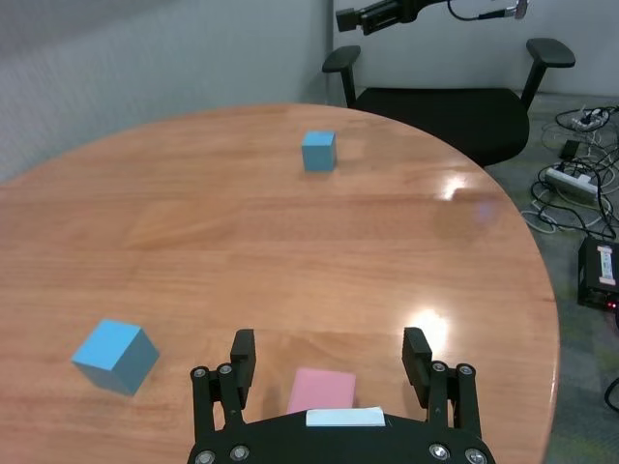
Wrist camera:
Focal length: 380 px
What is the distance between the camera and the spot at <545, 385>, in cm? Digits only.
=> 20
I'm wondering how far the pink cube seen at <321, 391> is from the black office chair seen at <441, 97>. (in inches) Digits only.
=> 51
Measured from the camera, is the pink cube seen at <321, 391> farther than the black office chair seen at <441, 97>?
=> no
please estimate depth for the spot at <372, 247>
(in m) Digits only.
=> 0.30
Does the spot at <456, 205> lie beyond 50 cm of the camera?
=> no
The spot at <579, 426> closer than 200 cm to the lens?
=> yes
